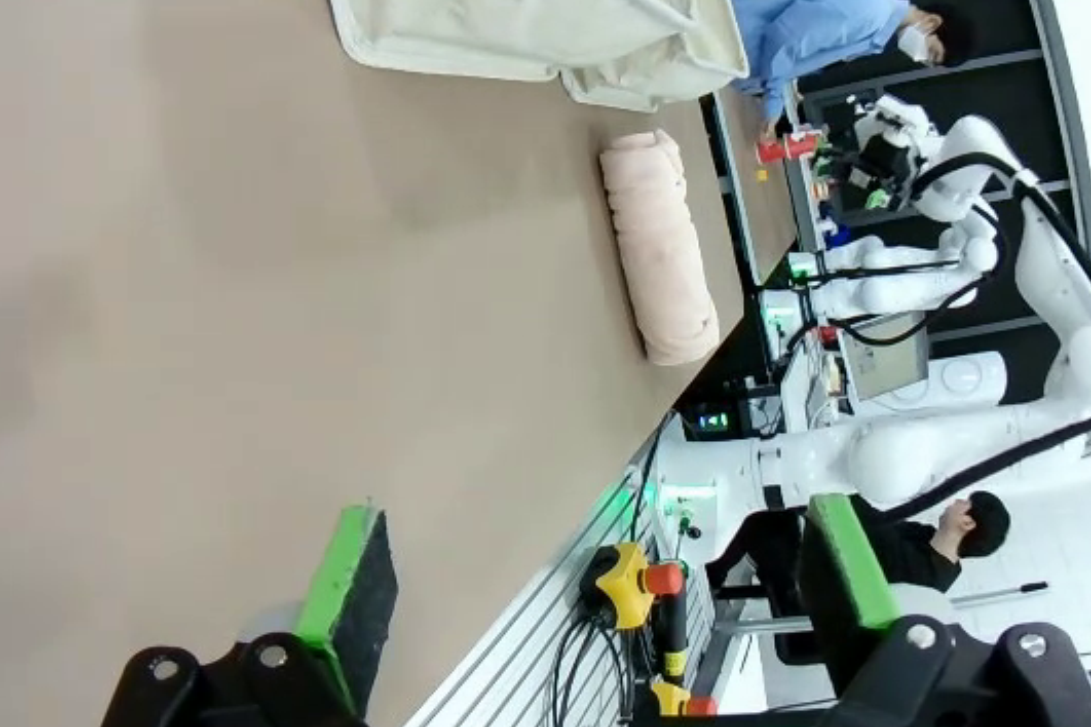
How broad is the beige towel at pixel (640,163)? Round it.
roughly 0.07 metres
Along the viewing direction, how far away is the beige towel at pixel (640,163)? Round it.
roughly 0.65 metres
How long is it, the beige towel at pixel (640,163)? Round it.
roughly 0.21 metres
